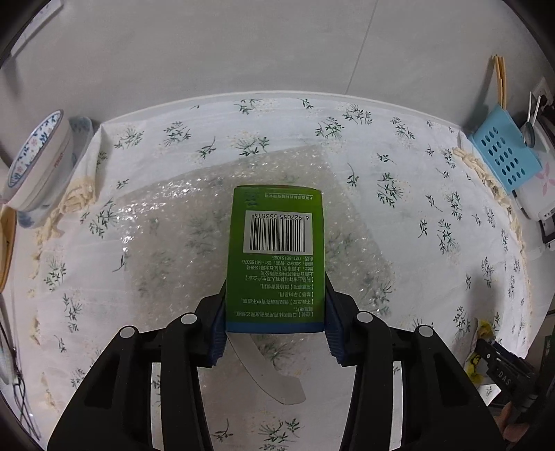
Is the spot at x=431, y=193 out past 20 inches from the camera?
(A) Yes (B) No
(B)
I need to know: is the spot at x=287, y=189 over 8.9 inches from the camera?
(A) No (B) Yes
(A)
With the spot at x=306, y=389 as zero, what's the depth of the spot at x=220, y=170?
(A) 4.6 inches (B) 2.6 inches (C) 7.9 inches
(B)
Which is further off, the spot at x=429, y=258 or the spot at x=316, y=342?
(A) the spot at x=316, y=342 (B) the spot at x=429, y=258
(B)
